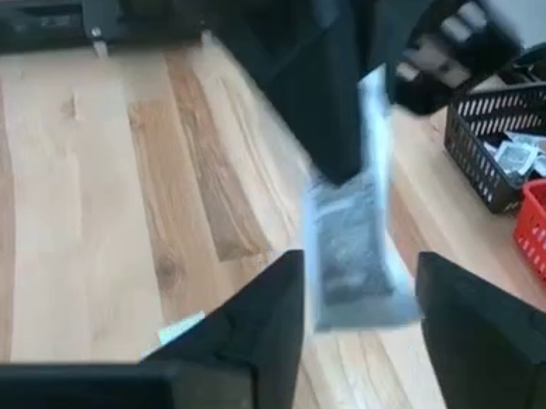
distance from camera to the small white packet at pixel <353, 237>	111 mm
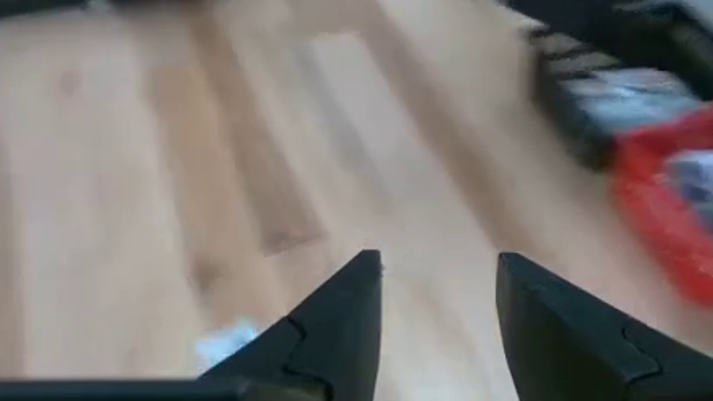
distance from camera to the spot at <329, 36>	442 mm
